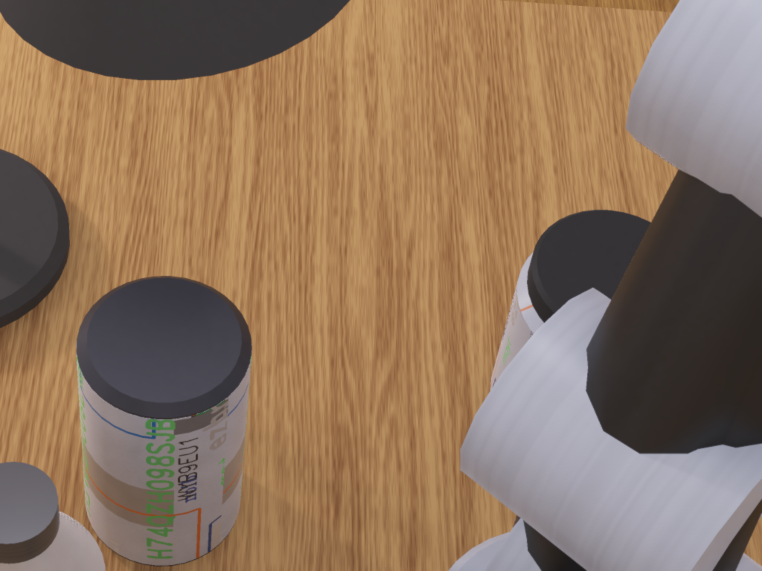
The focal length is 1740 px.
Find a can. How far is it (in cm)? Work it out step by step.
Location: (163, 418)
Endpoints: (80, 421), (246, 421)
Size in pixels = 246 − 80 = 166 px
Actual size ≈ 6.4 cm
Distance from the camera = focal length × actual size ÷ size in pixels = 1740 × 6.4 ÷ 166 = 67.1 cm
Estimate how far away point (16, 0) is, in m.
0.625
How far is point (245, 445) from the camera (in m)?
0.772
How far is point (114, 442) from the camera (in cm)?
65.9
